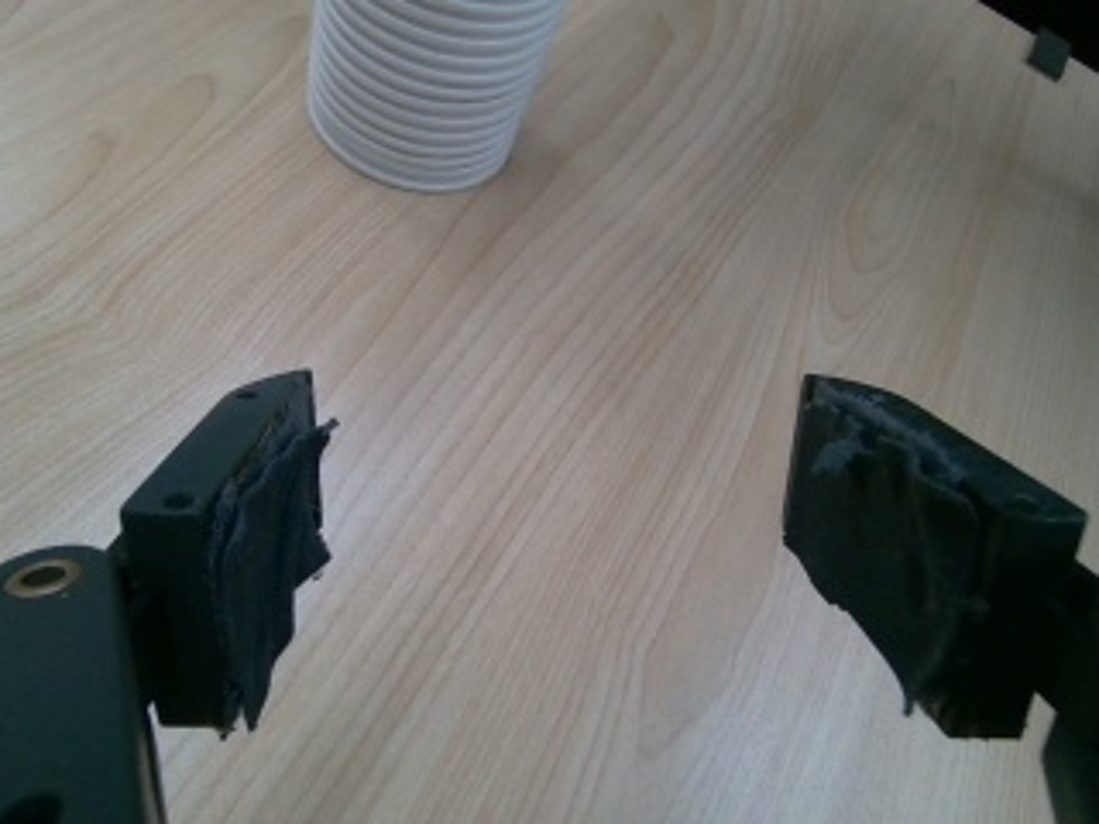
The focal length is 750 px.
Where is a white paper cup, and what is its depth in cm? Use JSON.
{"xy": [427, 66], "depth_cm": 20.7}
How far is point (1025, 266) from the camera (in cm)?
31.3
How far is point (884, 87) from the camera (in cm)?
35.5
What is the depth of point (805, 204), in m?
0.29
